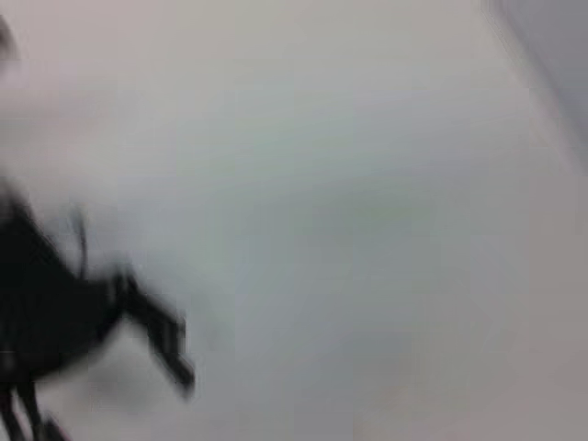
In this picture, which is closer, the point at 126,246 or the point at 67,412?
the point at 67,412

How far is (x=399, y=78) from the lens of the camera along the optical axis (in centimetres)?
55.1

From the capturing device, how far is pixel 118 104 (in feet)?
1.68

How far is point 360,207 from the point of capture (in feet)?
1.53

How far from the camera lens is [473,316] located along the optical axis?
16.45 inches

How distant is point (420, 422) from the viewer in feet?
1.22

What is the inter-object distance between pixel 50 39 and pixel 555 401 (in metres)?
0.54

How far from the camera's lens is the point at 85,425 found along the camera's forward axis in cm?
35.5

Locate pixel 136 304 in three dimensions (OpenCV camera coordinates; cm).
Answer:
(-9.1, 4.6, 31.1)

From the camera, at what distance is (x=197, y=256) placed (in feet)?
1.41

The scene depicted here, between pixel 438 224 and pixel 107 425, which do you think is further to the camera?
pixel 438 224

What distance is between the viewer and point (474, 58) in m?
0.57

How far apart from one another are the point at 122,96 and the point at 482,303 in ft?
1.19

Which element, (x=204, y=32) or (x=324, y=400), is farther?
(x=204, y=32)

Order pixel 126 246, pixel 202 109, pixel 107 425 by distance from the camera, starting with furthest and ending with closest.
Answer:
pixel 202 109
pixel 126 246
pixel 107 425

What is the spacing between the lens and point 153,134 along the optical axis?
496 mm

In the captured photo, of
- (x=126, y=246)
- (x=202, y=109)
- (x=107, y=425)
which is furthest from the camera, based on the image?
(x=202, y=109)

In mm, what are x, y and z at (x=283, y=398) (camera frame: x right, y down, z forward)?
(-11, 118, 374)

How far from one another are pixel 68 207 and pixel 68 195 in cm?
1.2

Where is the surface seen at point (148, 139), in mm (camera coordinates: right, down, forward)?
(-134, -73, 492)

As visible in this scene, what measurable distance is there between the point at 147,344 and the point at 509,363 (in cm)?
25.5

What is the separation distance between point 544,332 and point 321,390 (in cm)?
17.3

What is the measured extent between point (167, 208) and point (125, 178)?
0.05 metres
